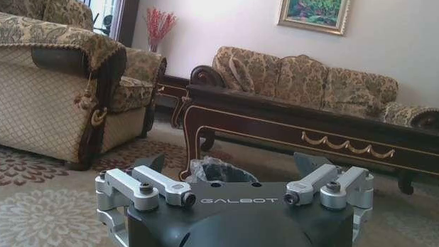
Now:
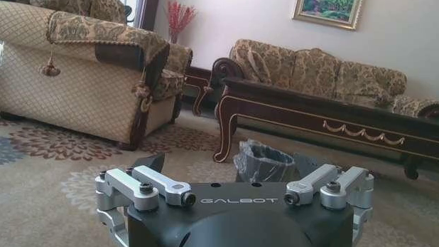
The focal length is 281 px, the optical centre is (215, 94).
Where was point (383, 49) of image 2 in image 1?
[372, 54]
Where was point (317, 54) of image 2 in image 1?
[304, 61]
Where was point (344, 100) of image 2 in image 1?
[333, 108]
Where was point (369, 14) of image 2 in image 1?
[357, 19]
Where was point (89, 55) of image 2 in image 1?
[26, 61]
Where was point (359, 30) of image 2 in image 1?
[348, 36]
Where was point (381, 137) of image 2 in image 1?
[368, 150]
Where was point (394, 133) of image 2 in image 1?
[382, 145]
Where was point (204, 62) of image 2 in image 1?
[184, 71]
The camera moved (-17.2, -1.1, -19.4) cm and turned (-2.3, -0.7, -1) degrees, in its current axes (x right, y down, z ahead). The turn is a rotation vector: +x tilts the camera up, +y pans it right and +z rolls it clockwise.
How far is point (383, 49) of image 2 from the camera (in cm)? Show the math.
In image 1: (372, 54)
Lens distortion: small
Without the rotation = (372, 54) rotated by (2.3, 0.7, 1) degrees = (378, 45)
Parallax in x = 378 - 383 = -5 px, too small to triangulate
Depth by eye ≈ 348.8 cm
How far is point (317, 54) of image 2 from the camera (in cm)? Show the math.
In image 1: (304, 61)
Lens distortion: small
Without the rotation = (304, 61) rotated by (2.3, 0.7, 1) degrees = (309, 51)
Parallax in x = 309 - 317 = -8 px, too small to triangulate
Depth by eye ≈ 337.9 cm
